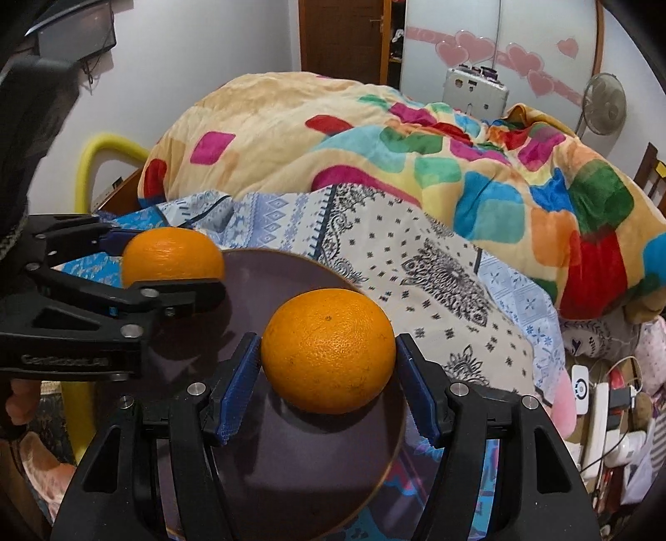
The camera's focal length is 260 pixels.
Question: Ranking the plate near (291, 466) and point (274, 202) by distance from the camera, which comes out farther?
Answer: point (274, 202)

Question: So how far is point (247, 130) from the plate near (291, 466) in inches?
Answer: about 20.1 in

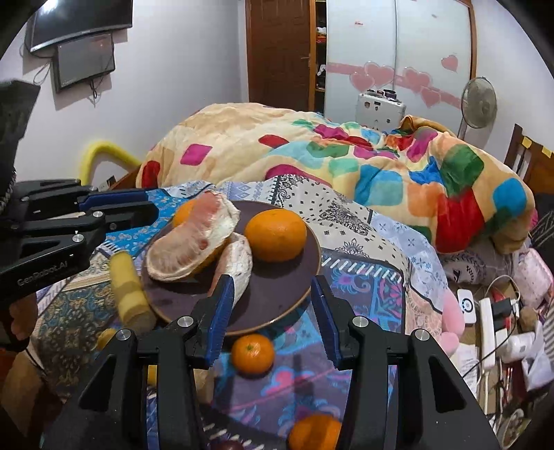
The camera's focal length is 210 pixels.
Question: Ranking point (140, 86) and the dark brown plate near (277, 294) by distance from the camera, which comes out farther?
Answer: point (140, 86)

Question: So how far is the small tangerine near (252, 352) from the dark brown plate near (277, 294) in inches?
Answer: about 2.5 in

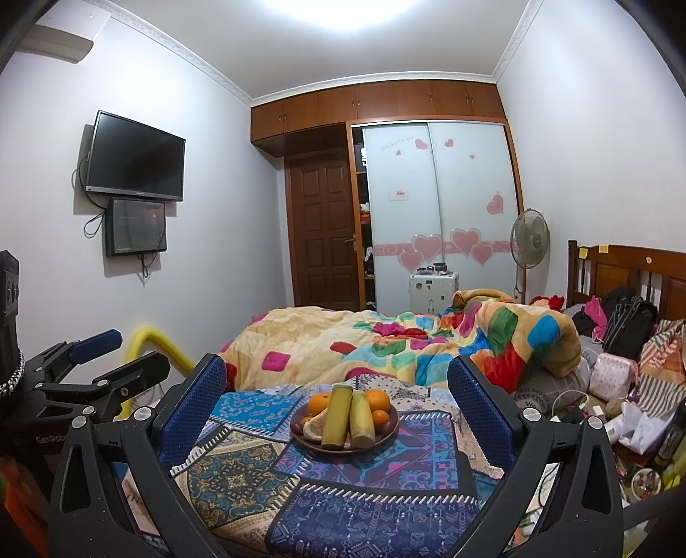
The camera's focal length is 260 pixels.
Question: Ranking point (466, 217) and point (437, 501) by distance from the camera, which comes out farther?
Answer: point (466, 217)

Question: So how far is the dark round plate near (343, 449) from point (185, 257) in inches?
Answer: about 64.0 in

